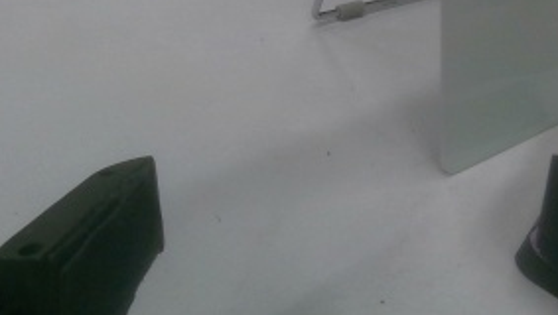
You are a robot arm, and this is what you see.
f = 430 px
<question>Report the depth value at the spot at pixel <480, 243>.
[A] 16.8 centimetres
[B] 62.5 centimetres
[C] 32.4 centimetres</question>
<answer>A</answer>
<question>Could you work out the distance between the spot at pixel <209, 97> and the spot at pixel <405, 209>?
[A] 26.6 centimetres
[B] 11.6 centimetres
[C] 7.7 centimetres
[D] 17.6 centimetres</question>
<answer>B</answer>
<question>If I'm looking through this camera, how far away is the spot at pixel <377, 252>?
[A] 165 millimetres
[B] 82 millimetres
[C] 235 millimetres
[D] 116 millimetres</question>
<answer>A</answer>
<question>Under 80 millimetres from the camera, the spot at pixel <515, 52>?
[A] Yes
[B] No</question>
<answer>B</answer>
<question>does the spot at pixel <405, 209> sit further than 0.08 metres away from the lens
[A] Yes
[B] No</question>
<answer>A</answer>
